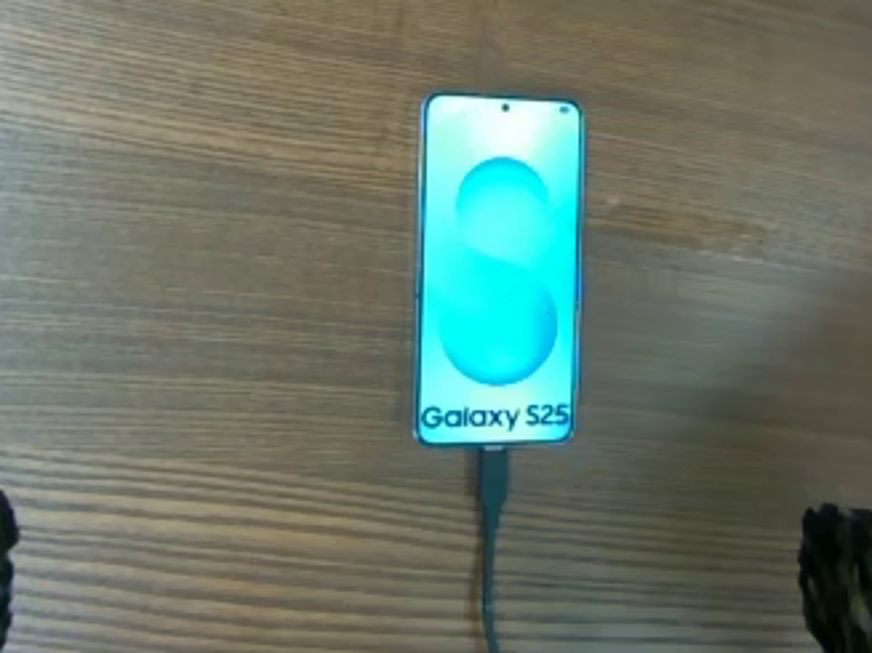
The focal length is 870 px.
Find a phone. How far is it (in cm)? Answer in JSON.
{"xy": [502, 142], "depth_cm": 35.7}
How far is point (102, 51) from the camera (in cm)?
32.7
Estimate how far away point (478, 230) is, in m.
0.357
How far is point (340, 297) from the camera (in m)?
0.351
